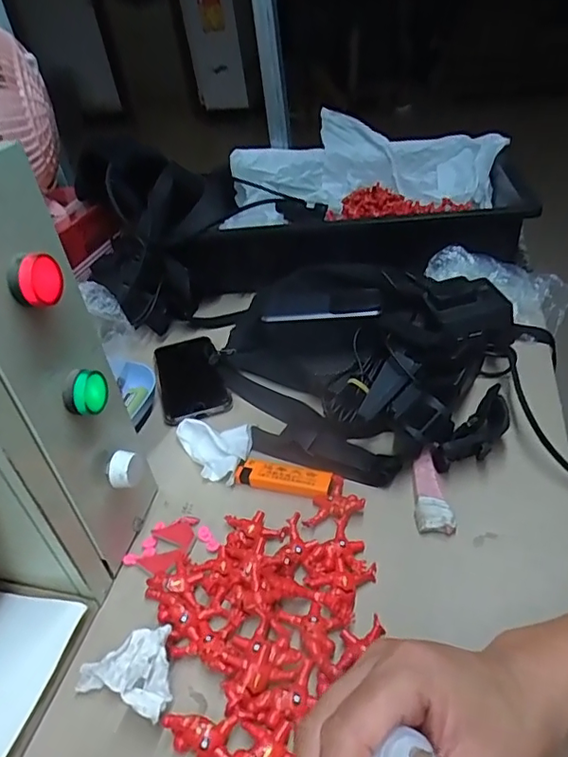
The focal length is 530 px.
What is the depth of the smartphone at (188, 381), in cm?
56.5
